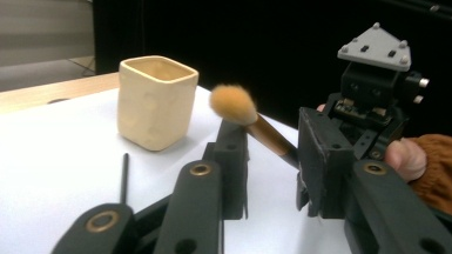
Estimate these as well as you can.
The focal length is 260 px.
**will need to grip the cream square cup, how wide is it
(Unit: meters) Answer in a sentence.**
The true width of the cream square cup is 0.097 m.

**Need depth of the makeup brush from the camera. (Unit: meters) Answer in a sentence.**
The depth of the makeup brush is 0.093 m.

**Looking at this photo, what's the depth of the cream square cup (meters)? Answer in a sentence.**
The depth of the cream square cup is 0.316 m.

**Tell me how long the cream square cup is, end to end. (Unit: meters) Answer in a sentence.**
Along its longest axis, the cream square cup measures 0.137 m.

